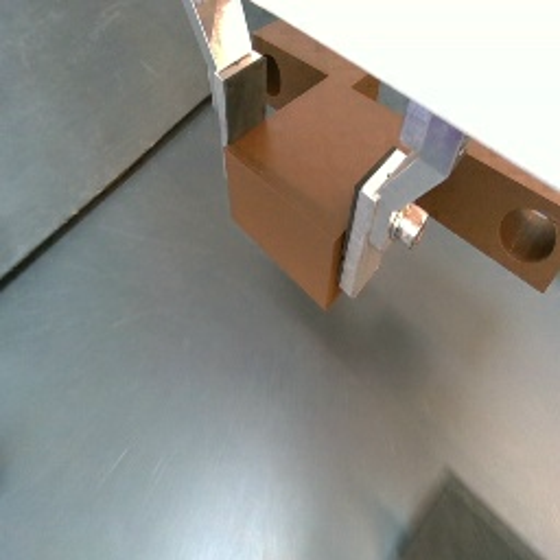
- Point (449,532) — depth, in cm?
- 14.1 cm
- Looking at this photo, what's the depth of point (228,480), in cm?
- 18.1 cm
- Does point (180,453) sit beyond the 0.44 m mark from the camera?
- nope
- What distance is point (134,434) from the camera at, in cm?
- 19.5 cm
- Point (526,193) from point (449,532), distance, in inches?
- 4.4 in
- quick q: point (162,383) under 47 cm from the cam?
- yep
